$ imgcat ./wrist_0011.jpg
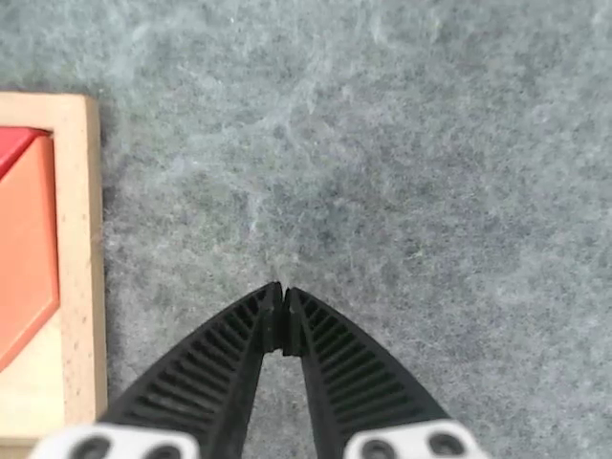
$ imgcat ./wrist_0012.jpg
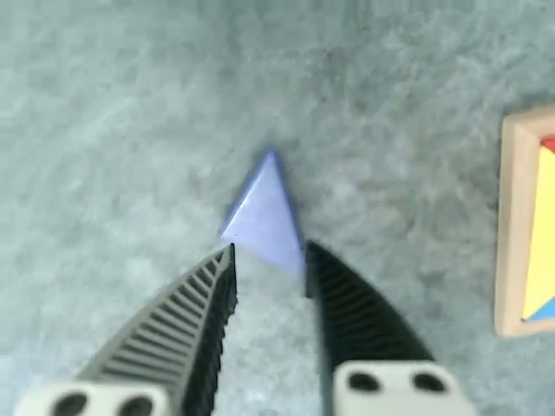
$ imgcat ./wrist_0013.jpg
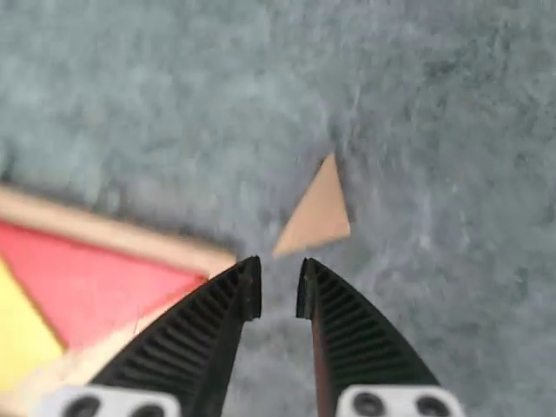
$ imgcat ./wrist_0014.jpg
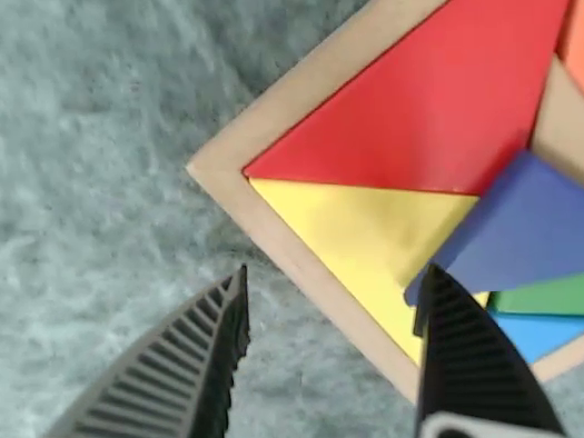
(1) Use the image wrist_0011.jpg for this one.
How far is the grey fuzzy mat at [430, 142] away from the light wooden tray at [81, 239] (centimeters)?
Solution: 11.0 centimetres
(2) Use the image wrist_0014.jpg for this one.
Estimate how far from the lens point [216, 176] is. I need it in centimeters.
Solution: 11.5 centimetres
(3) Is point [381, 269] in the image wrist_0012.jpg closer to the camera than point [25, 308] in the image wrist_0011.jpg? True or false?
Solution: false
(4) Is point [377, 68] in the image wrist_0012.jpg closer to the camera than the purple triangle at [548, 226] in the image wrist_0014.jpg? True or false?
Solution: false
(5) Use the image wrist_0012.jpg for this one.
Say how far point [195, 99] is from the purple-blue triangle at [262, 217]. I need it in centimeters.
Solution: 5.5 centimetres
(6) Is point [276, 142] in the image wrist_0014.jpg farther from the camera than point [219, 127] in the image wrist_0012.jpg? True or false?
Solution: false
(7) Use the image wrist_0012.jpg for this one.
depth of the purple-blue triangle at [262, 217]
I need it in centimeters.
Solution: 16.8 centimetres
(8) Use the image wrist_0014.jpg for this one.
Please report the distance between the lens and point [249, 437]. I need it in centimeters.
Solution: 16.6 centimetres
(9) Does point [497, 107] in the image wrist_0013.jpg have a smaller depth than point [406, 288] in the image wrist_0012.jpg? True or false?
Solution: true
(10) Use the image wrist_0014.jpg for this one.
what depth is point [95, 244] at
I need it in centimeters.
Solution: 12.7 centimetres
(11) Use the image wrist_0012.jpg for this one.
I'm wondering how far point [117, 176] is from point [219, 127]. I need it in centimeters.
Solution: 4.8 centimetres
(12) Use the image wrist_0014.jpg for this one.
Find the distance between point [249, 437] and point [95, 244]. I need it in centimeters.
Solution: 8.3 centimetres
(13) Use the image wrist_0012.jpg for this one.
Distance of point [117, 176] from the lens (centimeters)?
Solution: 16.4 centimetres
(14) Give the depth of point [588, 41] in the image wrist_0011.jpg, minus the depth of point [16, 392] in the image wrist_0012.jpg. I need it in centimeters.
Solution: -9.5 centimetres
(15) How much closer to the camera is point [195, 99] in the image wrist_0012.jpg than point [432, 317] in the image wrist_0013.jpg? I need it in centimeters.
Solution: 3.1 centimetres
